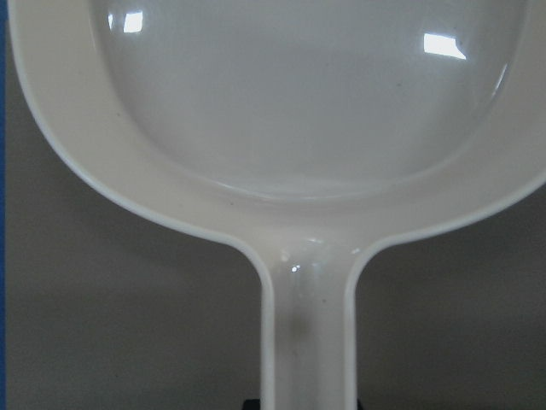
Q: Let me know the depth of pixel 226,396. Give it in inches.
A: Approximately 8.5 in.
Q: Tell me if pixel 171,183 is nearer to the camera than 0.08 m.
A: No.
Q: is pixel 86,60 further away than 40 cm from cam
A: No.
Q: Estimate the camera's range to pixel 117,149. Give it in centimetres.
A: Approximately 16.7 cm.
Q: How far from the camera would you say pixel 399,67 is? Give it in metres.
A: Approximately 0.181 m.
